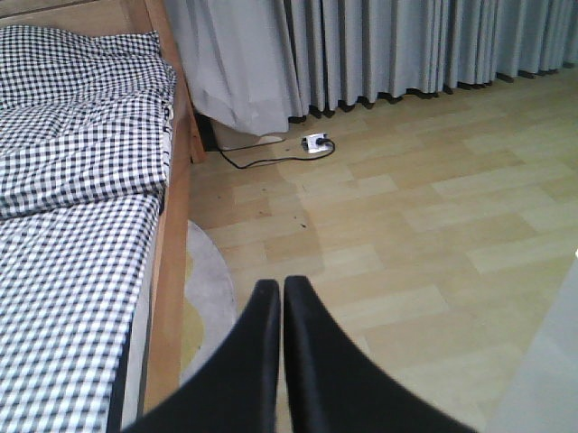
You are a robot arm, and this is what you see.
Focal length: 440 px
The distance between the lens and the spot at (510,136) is 1.9 meters.
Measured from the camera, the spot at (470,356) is 1.1 meters away.
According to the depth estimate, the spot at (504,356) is 1.1 meters from the camera.
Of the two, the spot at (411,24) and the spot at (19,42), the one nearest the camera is the spot at (19,42).
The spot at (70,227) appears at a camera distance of 0.9 meters.
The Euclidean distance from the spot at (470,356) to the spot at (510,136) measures 1.2 meters.
